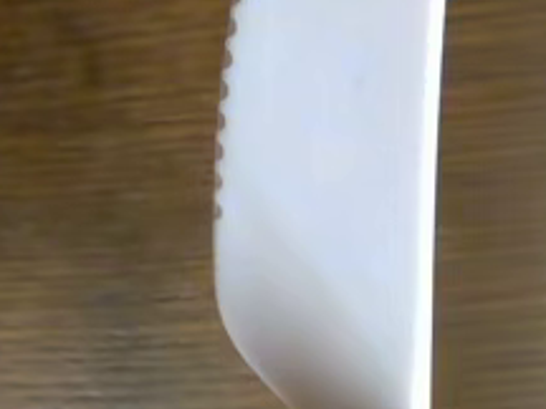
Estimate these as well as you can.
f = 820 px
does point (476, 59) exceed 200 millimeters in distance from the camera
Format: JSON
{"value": false}
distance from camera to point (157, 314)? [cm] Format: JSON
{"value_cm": 13.5}
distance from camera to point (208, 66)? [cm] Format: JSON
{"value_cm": 12.4}
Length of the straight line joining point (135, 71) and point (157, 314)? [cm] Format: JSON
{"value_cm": 3.8}
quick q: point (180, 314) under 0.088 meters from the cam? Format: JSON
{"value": false}
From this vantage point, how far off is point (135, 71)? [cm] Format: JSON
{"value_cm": 12.5}
